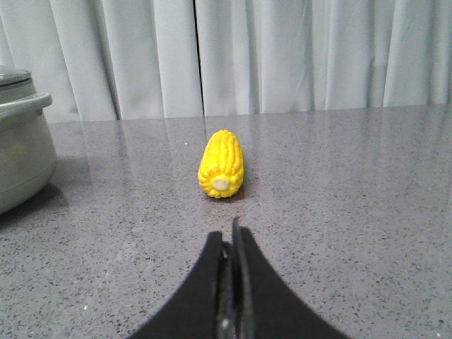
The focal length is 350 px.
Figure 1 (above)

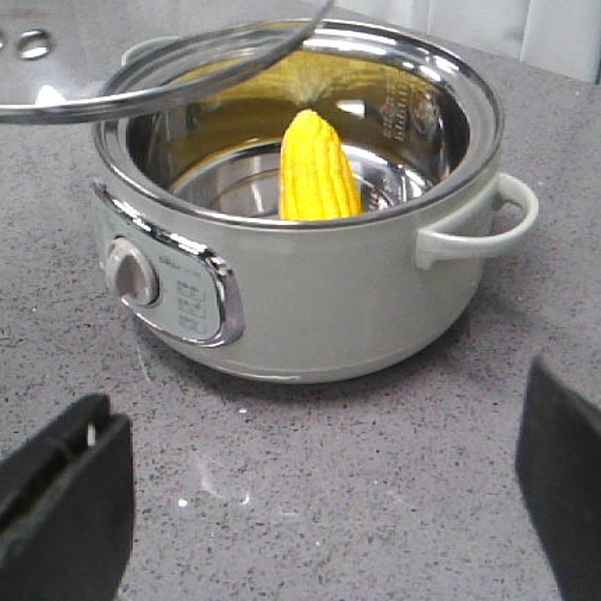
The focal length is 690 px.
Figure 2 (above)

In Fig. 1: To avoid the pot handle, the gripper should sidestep right.
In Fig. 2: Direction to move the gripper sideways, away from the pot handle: left.
